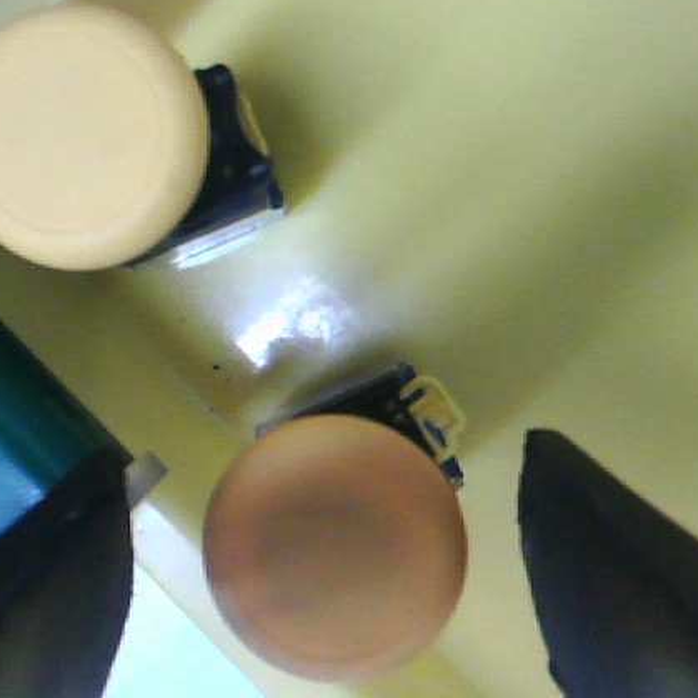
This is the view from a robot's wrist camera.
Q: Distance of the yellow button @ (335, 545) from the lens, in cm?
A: Roughly 11.2 cm.
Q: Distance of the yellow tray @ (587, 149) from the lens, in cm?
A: Roughly 18.7 cm.
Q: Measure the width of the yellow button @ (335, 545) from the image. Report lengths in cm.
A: Roughly 3.8 cm.
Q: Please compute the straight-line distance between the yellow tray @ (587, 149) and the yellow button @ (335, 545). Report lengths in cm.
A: Roughly 11.6 cm.
